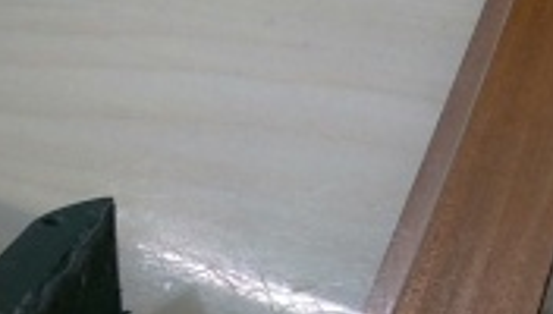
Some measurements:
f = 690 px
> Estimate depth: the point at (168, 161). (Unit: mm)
168 mm
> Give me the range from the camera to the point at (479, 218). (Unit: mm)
97 mm
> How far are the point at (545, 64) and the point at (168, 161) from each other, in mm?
93 mm
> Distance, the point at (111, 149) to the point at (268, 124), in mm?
43 mm
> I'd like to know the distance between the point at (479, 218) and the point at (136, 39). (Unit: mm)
119 mm
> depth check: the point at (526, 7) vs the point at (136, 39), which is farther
The point at (136, 39)
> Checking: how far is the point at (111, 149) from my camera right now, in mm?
175 mm
